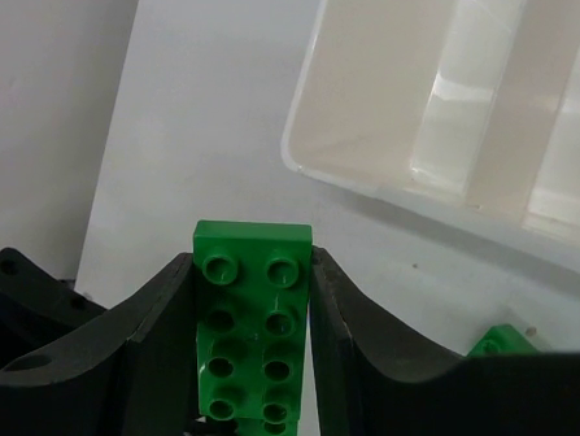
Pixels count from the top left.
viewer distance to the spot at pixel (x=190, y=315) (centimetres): 12.7
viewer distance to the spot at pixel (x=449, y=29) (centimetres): 29.2
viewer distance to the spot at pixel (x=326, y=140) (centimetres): 26.4
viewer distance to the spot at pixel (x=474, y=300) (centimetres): 27.3
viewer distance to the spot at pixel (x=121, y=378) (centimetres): 7.2
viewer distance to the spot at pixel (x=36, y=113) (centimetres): 62.9
